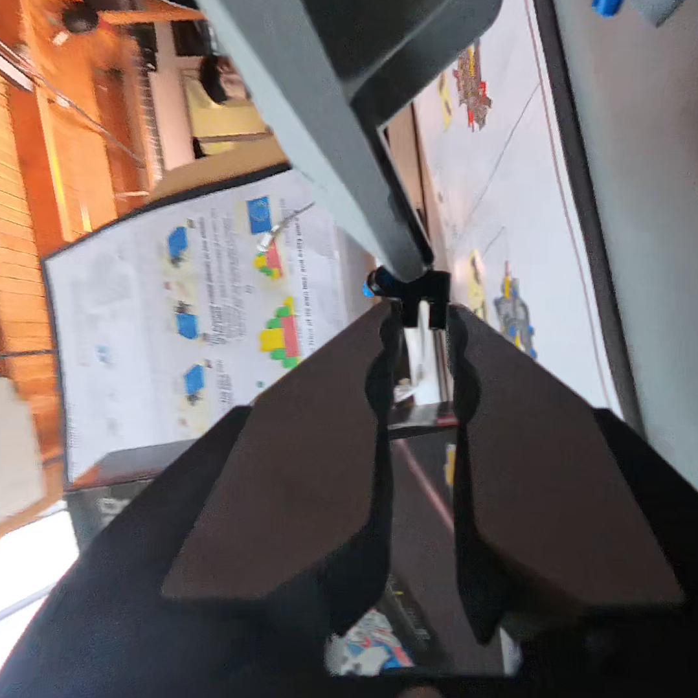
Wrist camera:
Question: Which of the spot at [500, 135] or the spot at [548, 175] is the shorter distance from the camera?
Answer: the spot at [548, 175]

Question: Is the spot at [506, 221] more distant from the camera than 38 cm?
Answer: nope

Question: Does the spot at [316, 248] or the spot at [491, 263] sit farther from the camera?
Answer: the spot at [316, 248]

Question: Which is at a greater distance from the camera, the spot at [78, 244] or the spot at [404, 75]?
Answer: the spot at [78, 244]

Question: how far between the spot at [506, 221] and the spot at [491, 263]
Answer in cm.
Answer: 3.3 cm

